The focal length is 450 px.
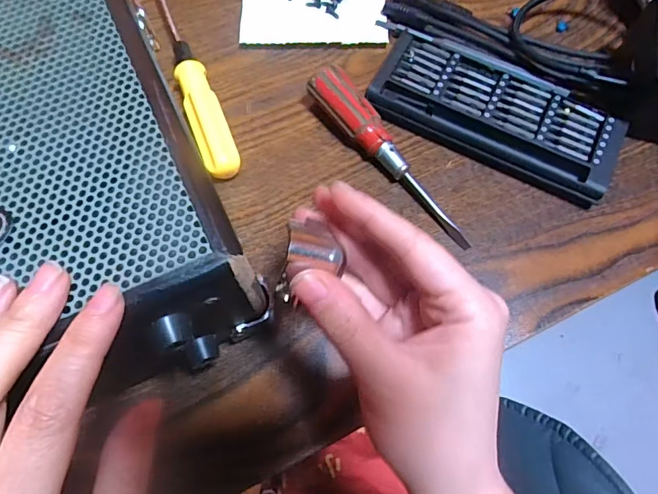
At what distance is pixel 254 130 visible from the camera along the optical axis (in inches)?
11.50

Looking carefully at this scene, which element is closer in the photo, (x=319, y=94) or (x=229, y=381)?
(x=229, y=381)

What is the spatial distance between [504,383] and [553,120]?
34.18 inches

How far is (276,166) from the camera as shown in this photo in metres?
0.282

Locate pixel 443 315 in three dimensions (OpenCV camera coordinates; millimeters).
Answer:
(43, 26, 170)

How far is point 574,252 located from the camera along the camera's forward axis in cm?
26.7

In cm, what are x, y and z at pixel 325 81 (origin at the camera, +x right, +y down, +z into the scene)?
(-0.2, -10.1, 27.6)

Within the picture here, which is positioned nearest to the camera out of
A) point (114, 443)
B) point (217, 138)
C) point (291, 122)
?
point (114, 443)

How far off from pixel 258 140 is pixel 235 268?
0.491 feet

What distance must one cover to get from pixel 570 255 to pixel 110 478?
0.836 ft

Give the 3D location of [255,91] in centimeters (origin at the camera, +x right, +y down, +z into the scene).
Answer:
(-4.9, -10.4, 30.1)

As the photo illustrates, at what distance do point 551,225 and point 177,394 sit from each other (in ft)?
0.767

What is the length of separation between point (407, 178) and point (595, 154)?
11.4cm

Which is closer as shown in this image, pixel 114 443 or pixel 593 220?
pixel 114 443

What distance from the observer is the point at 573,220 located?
0.275 meters

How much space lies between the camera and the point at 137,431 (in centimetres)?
15.3

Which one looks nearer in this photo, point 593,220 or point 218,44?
point 593,220

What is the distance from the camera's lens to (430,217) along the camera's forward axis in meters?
0.274

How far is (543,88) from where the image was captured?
0.292 metres

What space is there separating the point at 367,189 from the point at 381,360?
5.65 inches

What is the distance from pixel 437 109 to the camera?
28.8 cm

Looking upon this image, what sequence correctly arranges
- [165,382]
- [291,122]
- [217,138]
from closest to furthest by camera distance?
[165,382], [217,138], [291,122]

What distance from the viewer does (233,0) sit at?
0.325 m
